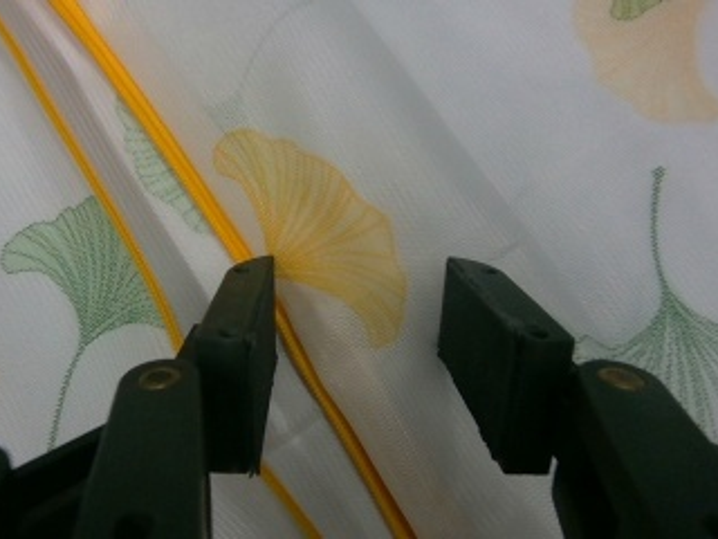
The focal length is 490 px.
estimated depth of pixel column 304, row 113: 11.5cm
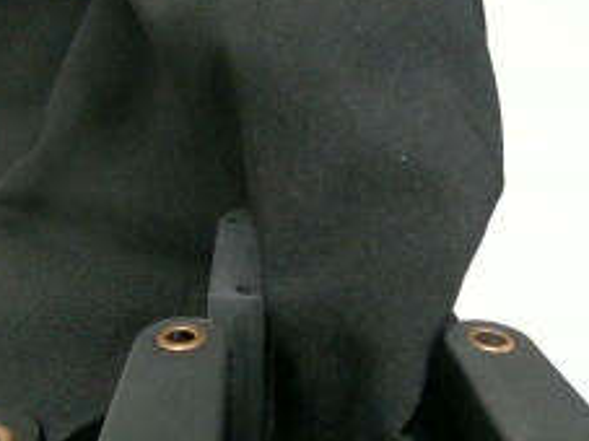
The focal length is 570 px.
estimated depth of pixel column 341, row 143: 7.9cm
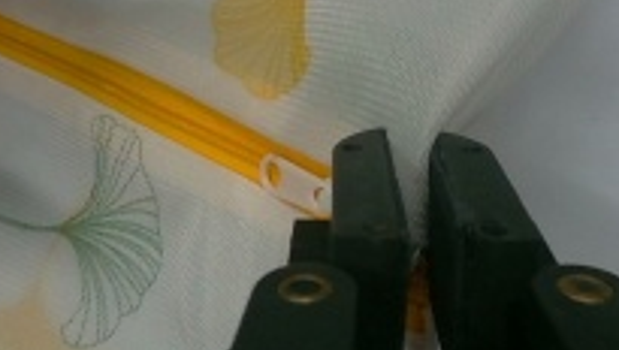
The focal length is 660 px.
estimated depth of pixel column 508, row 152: 15.4cm
